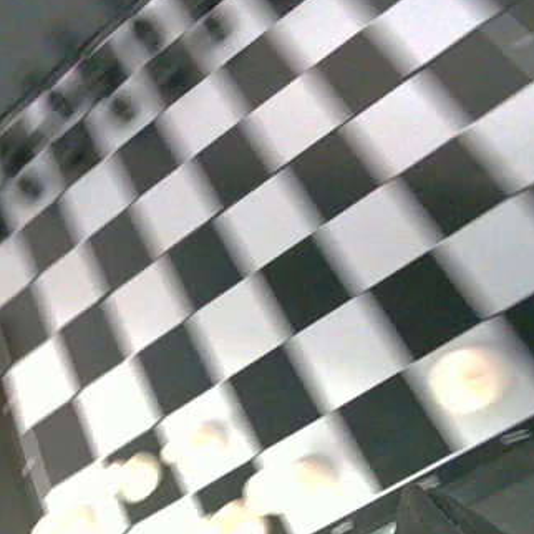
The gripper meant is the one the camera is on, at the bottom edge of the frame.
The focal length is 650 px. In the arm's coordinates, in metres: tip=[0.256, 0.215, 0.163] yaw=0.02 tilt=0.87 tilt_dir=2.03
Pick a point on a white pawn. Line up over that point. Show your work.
White pawn: at (470, 378)
Going straight down, the gripper lands at: (386, 515)
Error right in the image ≈ 0.031 m
Error up in the image ≈ 0.042 m
Image right, in the arm's axes = (cos(yaw), sin(yaw)) = (cos(0.02), sin(0.02)) = (1.000, 0.020)
Image up, in the arm's axes = (-sin(yaw), cos(yaw)) = (-0.020, 1.000)
Move = error right · image right + error up · image up = 0.031 · (1.000, 0.020) + 0.042 · (-0.020, 1.000) = (0.030, 0.043) m
Target = tip + move = (0.256, 0.215) + (0.030, 0.043) = (0.286, 0.258) m
Distance to move = √(0.030² + 0.043²) = 0.052 m
Lined up before moving (within 0.02 m)? 0.052 ≥ 0.02, so no
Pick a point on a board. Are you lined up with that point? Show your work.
Board: at (322, 181)
Going straight down, the gripper lands at: (386, 515)
Error right in the image ≈ -0.013 m
Error up in the image ≈ 0.125 m
Image right, in the arm's axes = (cos(yaw), sin(yaw)) = (cos(0.02), sin(0.02)) = (1.000, 0.020)
Image up, in the arm's axes = (-sin(yaw), cos(yaw)) = (-0.020, 1.000)
Move = error right · image right + error up · image up = -0.013 · (1.000, 0.020) + 0.125 · (-0.020, 1.000) = (-0.015, 0.125) m
Target = tip + move = (0.256, 0.215) + (-0.015, 0.125) = (0.241, 0.340) m
Distance to move = √((-0.015)² + 0.125²) = 0.126 m
Lined up (within 0.02 m)? 0.126 ≥ 0.02, so no
